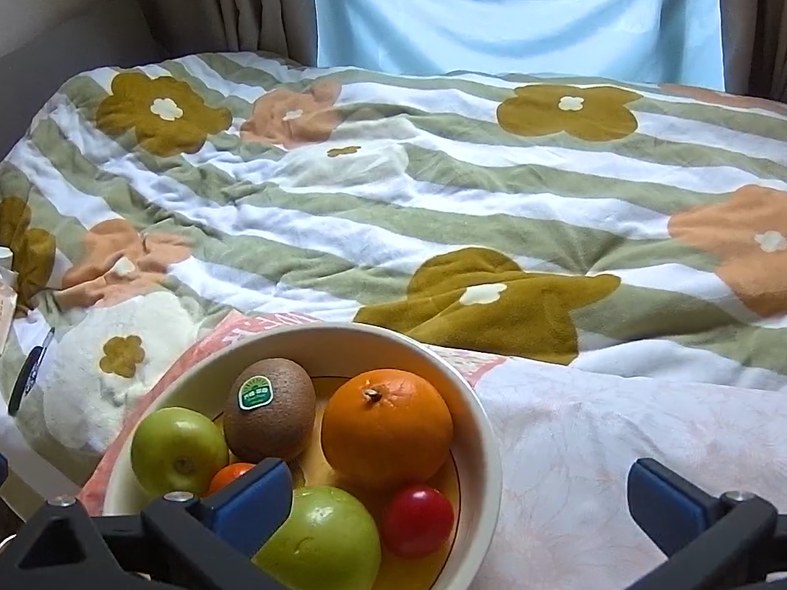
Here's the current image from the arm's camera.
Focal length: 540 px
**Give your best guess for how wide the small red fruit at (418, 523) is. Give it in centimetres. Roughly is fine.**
About 3 cm, judging by the image.

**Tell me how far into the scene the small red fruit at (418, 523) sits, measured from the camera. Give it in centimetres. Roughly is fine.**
The depth is 22 cm.

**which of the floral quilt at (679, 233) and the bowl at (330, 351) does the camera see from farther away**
Looks like the floral quilt.

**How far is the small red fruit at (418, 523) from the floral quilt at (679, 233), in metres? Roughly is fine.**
Around 0.61 m, point to point.

